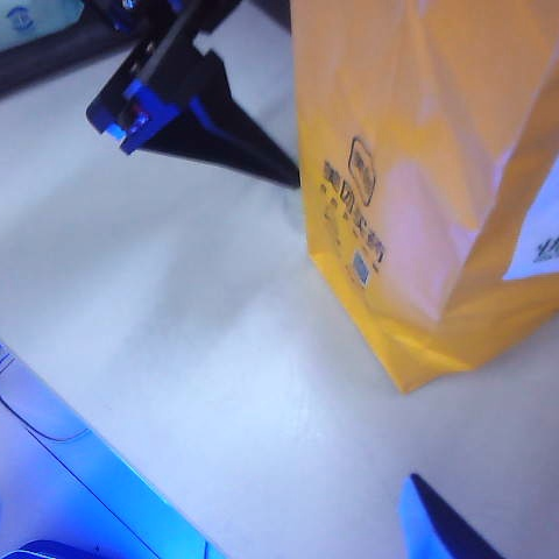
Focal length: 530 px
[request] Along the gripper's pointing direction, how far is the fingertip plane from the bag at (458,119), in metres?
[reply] 0.059
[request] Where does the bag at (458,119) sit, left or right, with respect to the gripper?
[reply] right
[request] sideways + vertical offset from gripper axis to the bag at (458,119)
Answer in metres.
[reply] 0.054 to the right, 0.050 up
